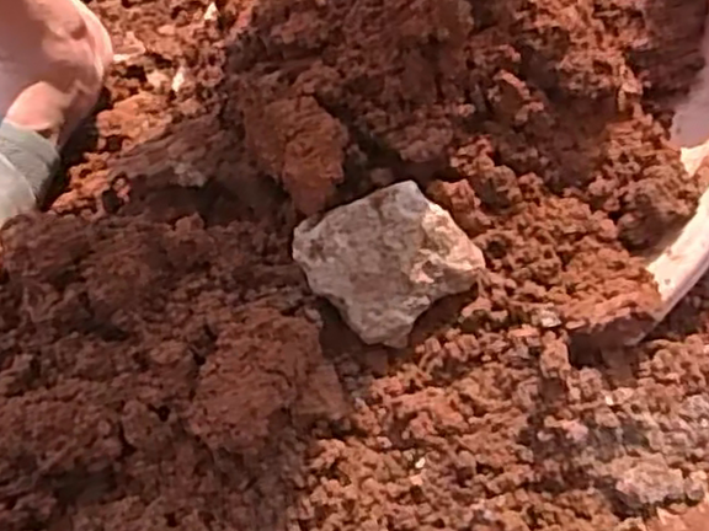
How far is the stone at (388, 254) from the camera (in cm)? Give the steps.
Edges: (300, 223), (404, 345)
True size: about 9.6 cm
Size in pixels = sqrt((404 - 300)^2 + (345 - 223)^2) = 160 px
Focal length: about 850 px
Depth = focal length * true size / size in pixels = 850 * 9.6 / 160 = 51.0 cm
